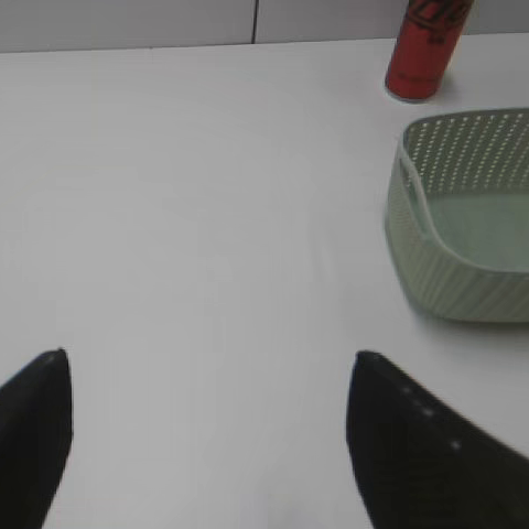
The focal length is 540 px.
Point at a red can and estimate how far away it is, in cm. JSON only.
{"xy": [423, 50], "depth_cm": 57.4}
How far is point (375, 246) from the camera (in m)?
0.490
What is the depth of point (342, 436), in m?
0.385
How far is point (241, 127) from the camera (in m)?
0.579
